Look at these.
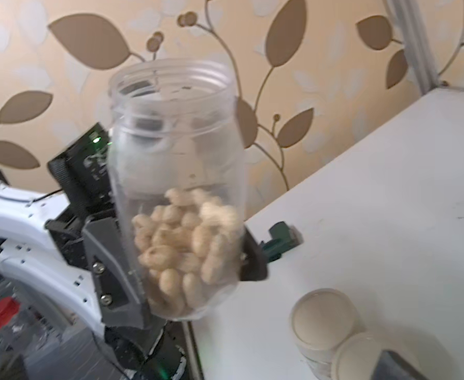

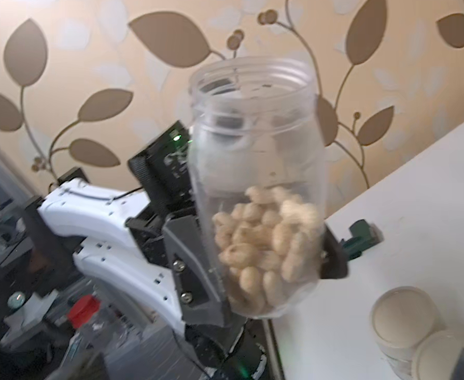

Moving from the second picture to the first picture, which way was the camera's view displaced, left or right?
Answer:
right
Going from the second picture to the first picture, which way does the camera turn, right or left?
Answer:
right
